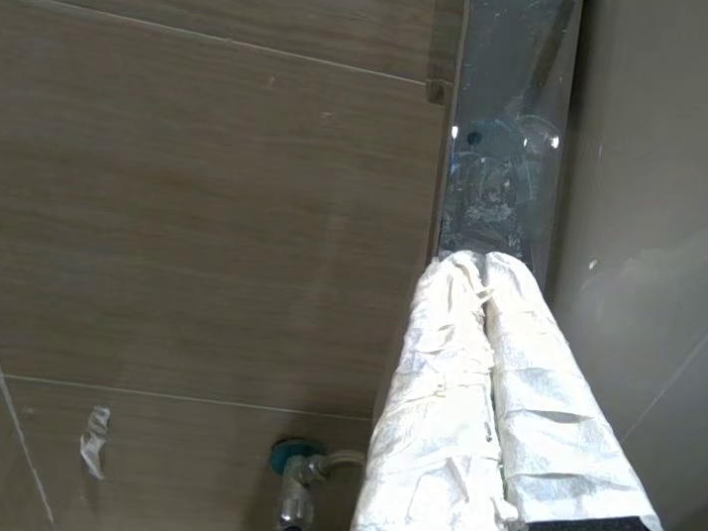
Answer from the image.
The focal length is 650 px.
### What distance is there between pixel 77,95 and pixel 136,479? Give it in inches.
Somewhere around 15 inches.

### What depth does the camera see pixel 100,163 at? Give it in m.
Around 0.42 metres.

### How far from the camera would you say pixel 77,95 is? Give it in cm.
Estimated at 40 centimetres.

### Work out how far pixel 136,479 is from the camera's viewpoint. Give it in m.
Depth: 0.63 metres.

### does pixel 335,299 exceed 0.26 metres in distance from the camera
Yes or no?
yes

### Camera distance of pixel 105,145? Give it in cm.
Looks like 41 centimetres.

